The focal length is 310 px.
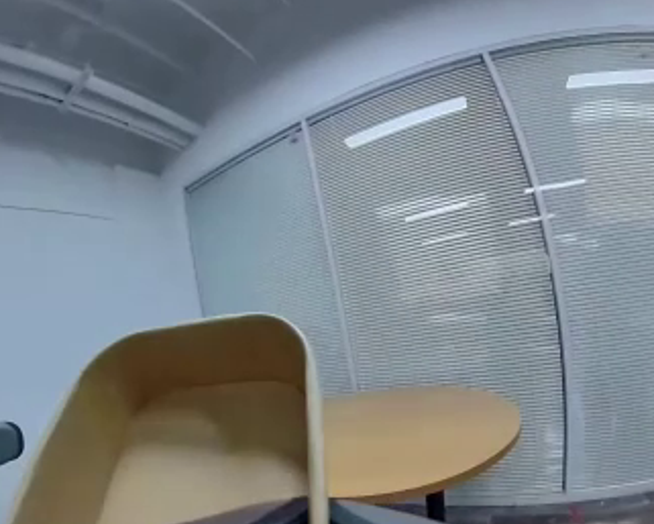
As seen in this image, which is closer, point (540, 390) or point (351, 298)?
point (540, 390)

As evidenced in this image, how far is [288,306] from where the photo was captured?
1869 mm

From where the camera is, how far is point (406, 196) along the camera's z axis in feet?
5.377

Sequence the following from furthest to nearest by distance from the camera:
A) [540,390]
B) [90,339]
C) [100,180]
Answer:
[100,180] → [90,339] → [540,390]

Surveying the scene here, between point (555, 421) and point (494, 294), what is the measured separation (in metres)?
0.703

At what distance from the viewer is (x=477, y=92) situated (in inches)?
60.68

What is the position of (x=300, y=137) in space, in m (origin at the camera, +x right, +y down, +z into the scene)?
(-0.162, -0.788, 1.982)

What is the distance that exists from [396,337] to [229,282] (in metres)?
1.202

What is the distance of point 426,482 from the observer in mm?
487

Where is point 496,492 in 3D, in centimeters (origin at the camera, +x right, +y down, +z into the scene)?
(92.6, 115.5, 119.5)

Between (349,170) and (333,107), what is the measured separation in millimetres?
435

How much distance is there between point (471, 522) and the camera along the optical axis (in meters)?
1.075

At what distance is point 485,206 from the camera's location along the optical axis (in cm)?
145.9

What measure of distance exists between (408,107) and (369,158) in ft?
1.174

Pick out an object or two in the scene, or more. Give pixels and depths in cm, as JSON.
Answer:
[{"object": "table", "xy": [424, 435], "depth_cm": 73.9}]

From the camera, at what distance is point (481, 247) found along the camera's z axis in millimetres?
1443

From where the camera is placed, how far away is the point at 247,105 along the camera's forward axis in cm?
221.2
